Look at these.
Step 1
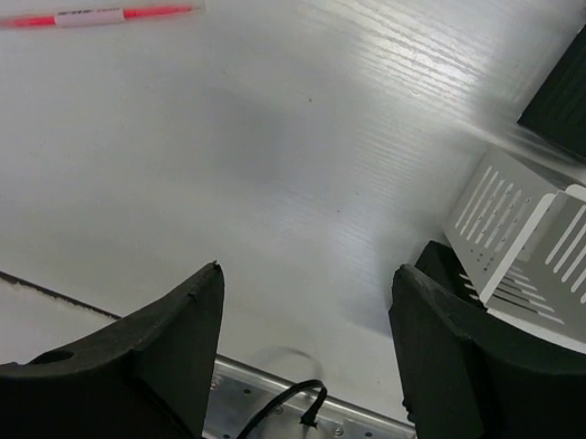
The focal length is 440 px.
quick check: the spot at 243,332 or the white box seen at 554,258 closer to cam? the white box seen at 554,258
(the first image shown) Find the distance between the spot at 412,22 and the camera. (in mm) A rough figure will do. approx. 284 millimeters
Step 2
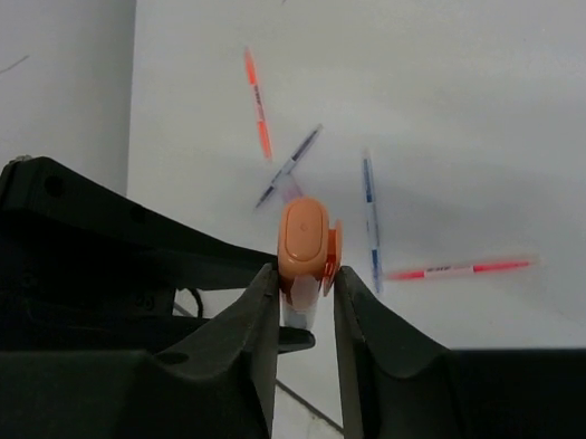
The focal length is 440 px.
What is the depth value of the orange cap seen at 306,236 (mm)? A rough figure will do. approx. 126 millimeters
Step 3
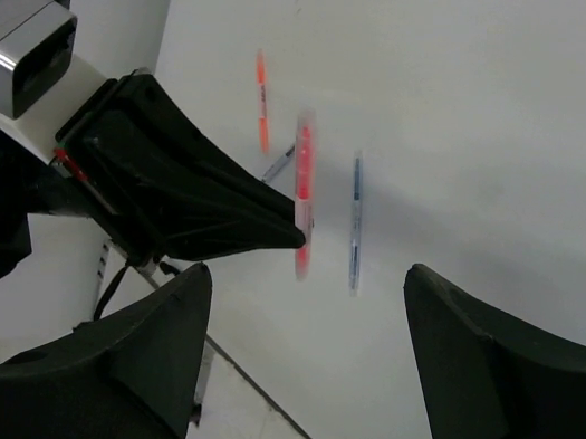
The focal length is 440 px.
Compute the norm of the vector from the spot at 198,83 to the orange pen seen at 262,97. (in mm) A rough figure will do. approx. 171 millimeters
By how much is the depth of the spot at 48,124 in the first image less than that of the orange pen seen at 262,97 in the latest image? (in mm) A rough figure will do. 251 millimeters
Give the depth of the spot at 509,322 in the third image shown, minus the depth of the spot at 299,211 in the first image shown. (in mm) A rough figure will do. -250 millimeters
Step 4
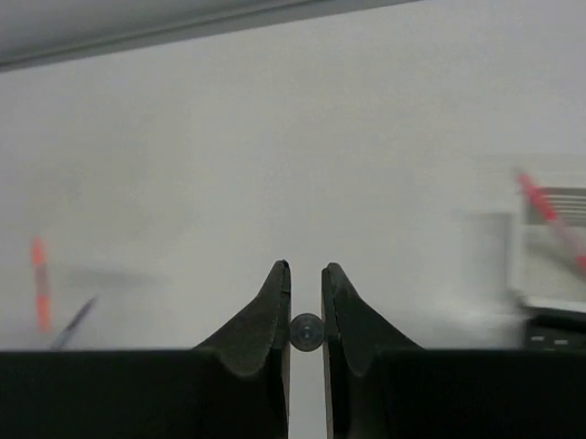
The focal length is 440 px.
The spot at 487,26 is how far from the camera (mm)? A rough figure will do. approx. 441 millimeters
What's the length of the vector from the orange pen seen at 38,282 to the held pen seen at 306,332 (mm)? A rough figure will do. approx. 622 millimeters
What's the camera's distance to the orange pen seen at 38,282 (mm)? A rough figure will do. approx. 623 millimeters
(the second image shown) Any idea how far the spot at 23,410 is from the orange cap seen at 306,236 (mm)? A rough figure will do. approx. 97 millimeters
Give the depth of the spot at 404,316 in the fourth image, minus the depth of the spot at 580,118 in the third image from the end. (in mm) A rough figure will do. 92 millimeters
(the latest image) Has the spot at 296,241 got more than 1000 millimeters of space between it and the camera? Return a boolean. false
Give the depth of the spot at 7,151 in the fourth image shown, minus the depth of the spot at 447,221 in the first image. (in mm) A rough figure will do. 410 millimeters
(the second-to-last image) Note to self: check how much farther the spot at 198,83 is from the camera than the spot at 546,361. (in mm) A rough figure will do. approx. 637 millimeters
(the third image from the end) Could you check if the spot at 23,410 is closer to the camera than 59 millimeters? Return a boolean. true
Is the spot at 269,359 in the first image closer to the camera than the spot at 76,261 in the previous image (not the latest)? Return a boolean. true
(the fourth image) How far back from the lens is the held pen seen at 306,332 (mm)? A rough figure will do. approx. 116 millimeters
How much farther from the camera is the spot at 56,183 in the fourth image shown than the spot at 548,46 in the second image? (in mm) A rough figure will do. 344 millimeters
